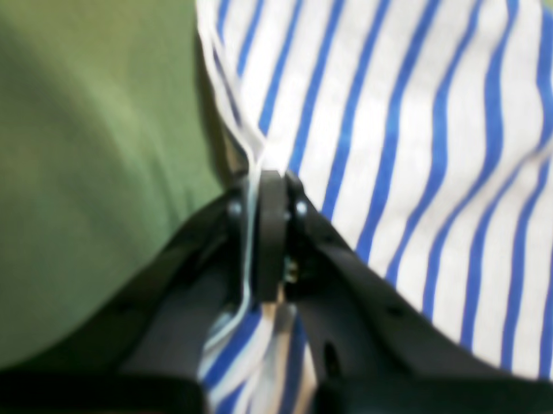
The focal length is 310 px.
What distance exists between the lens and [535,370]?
130 mm

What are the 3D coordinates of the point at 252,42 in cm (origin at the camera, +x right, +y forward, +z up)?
(-1.1, 13.4, 7.1)

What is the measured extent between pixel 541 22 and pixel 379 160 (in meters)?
0.108

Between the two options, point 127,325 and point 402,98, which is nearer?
point 127,325

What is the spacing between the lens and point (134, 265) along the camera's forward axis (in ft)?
0.387

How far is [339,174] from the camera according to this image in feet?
0.430

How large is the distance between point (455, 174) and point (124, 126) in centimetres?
13.9

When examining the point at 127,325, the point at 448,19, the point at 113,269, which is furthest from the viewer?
the point at 448,19

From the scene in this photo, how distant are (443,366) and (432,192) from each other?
9.6 centimetres

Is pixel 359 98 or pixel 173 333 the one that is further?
pixel 359 98

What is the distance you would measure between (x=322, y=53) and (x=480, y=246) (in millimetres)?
107

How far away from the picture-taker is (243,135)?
12.6 cm

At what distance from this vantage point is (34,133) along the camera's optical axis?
0.122 metres

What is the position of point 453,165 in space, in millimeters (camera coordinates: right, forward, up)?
(74, 136, 17)

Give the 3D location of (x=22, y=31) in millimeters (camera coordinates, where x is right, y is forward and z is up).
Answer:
(-110, 128, 76)

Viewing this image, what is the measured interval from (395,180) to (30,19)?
0.556ft

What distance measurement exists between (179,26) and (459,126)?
0.130 metres

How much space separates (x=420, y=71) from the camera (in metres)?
0.144

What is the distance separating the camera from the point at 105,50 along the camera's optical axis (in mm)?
131

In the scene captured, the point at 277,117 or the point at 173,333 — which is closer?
the point at 173,333

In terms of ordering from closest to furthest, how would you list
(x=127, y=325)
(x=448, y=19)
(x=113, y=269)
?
(x=127, y=325) < (x=113, y=269) < (x=448, y=19)

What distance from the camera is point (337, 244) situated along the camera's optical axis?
3.36 inches

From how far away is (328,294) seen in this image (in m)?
0.079
